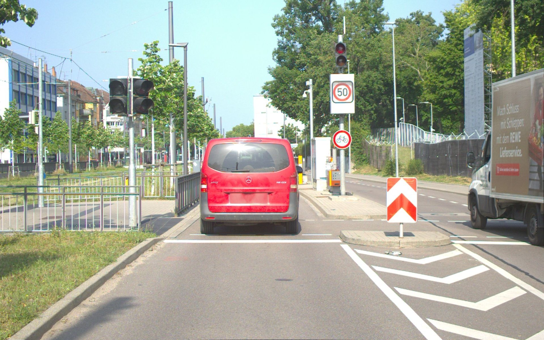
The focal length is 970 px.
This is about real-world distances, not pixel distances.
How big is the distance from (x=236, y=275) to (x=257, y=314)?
9.84 ft

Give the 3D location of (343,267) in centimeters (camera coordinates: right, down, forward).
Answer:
(100, 136, 1324)

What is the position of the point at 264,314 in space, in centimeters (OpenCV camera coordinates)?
(-6, 141, 933)

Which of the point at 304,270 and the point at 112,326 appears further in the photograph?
the point at 304,270

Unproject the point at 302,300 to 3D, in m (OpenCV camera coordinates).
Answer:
(0.34, 1.41, 10.26)

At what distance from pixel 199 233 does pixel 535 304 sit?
31.4 ft

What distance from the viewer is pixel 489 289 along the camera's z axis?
11.2 metres

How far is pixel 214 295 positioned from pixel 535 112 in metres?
8.44

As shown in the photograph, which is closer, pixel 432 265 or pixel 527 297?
pixel 527 297

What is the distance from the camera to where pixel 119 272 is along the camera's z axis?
1178cm

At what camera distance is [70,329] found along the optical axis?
8.35 meters

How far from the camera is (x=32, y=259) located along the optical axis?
43.3 feet

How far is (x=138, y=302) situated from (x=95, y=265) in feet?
8.24

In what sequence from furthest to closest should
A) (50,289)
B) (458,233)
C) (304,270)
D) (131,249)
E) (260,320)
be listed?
(458,233) → (131,249) → (304,270) → (50,289) → (260,320)

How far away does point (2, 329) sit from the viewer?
7822mm

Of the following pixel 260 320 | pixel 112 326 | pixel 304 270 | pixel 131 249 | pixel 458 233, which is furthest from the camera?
pixel 458 233

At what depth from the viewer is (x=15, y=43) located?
14.9m

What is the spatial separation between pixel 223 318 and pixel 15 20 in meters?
7.98

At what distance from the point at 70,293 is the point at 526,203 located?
1164cm

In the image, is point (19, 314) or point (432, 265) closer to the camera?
point (19, 314)

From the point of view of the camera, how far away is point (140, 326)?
858 centimetres

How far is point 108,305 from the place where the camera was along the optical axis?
385 inches

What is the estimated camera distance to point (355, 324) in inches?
347
